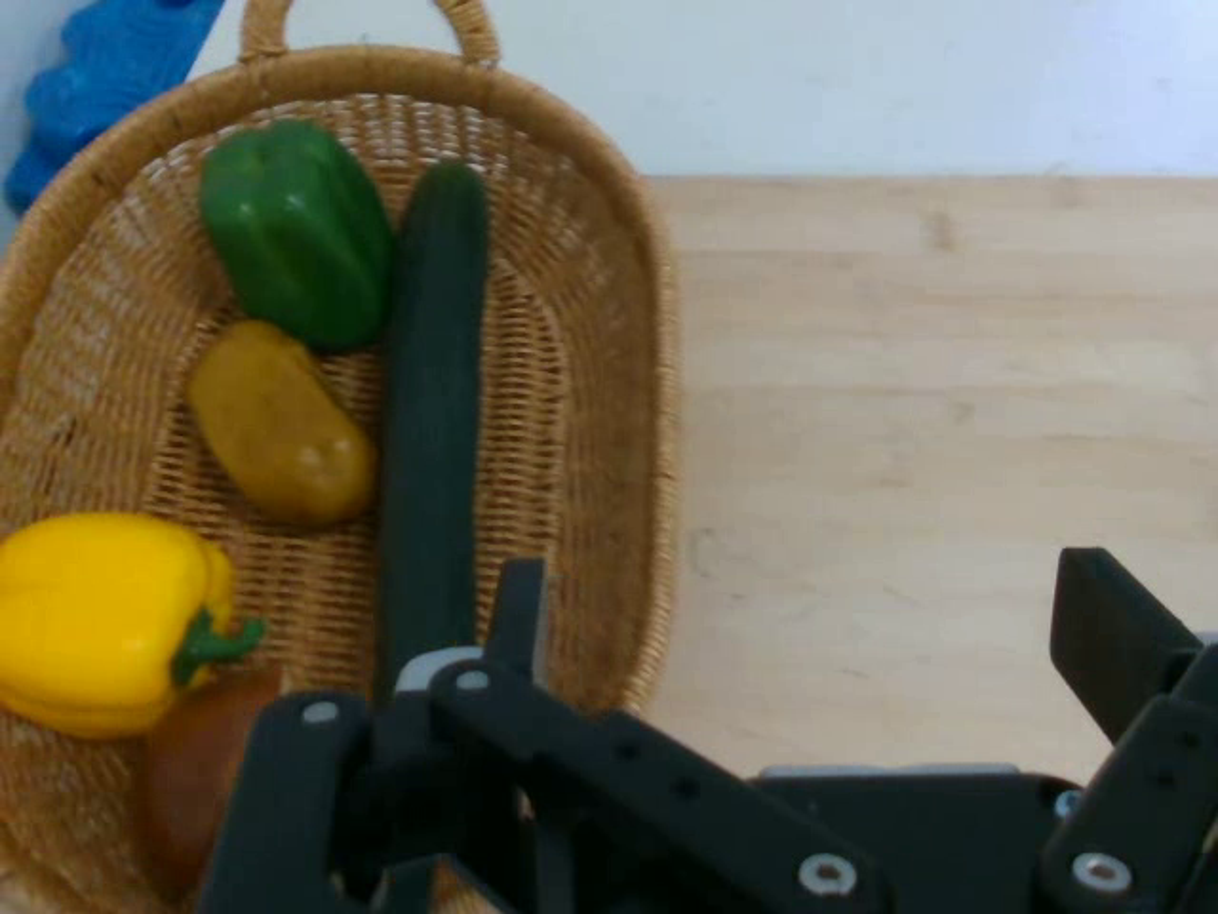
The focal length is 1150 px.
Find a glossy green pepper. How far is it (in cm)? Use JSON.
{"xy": [294, 210], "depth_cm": 44.4}
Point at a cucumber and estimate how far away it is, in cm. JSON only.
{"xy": [432, 337], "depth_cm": 46.0}
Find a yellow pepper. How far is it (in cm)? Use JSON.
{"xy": [117, 600], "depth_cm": 38.3}
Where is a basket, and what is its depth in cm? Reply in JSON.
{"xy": [117, 294], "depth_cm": 50.0}
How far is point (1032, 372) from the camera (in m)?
0.506
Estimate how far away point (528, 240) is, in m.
0.527
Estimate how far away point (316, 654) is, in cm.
44.4
